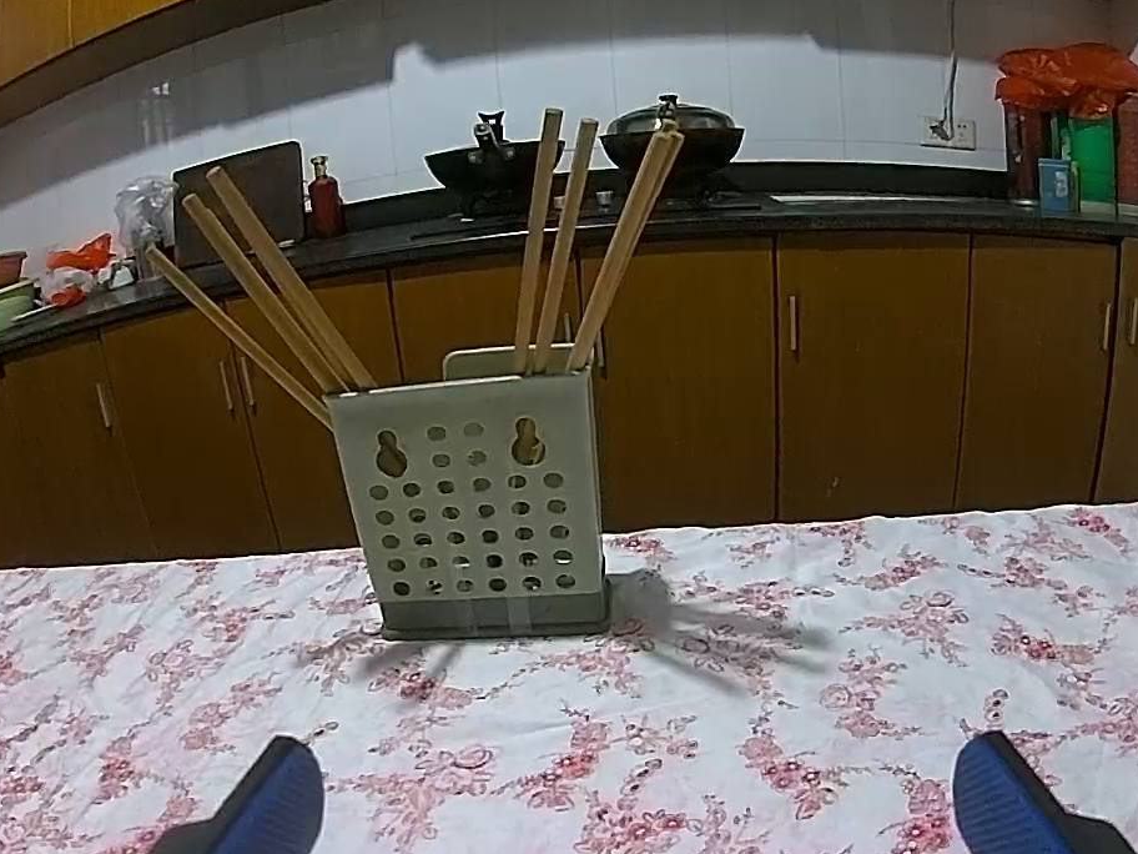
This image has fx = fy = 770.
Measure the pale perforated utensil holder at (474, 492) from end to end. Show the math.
Real size ~ 15.8 cm
Opposite edges: (456, 352), (483, 637)
Apparent size = sqrt((483 - 456)**2 + (637 - 352)**2) = 286 px
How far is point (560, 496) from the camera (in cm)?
38.2
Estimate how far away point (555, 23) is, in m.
1.66
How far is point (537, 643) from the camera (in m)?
0.41
